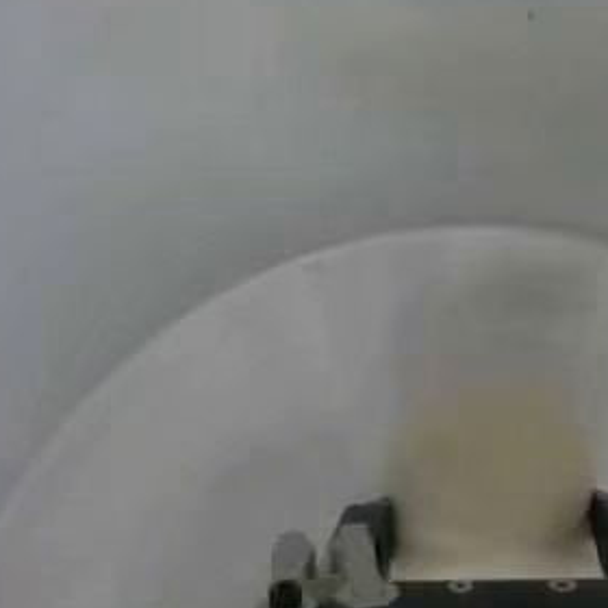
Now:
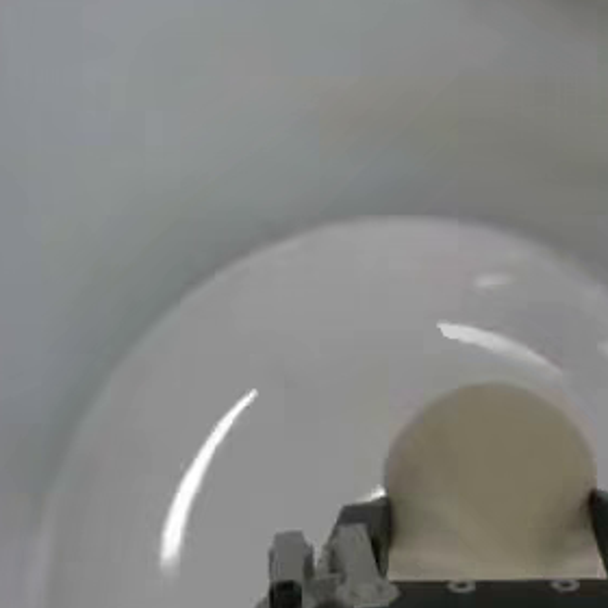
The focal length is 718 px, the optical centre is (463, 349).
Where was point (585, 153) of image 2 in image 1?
out of view
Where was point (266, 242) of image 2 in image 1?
[239, 269]
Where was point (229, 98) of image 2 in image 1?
[177, 65]
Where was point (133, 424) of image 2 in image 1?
[54, 549]
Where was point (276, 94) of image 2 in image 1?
[246, 55]
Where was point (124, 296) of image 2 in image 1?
[43, 357]
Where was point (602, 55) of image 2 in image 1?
out of view
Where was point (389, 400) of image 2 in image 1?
[422, 486]
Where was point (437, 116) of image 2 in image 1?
[477, 75]
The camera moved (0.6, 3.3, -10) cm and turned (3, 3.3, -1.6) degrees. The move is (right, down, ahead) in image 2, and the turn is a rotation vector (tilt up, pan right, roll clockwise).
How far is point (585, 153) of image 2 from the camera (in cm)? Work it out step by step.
Same point in image 1: out of view, so can't triangulate
Depth ≈ 36.7 cm
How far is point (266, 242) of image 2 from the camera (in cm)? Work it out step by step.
Same point in image 1: (239, 269)
Lens distortion: small
Corrected for the turn = (239, 269) rotated by (-3, -3.3, 1.6) degrees = (196, 299)
Shift in x = 196 - 266 = -70 px
Pixels from centre = 196 - 463 = -267 px
Depth = (focal length × move right - pixels from centre × move ahead) / shift = (718 × 0.6 - (-267) × (-10)) / (-70) = (430.8 - 2670) / (-70) = -2239.2 / (-70) = 32.0 cm
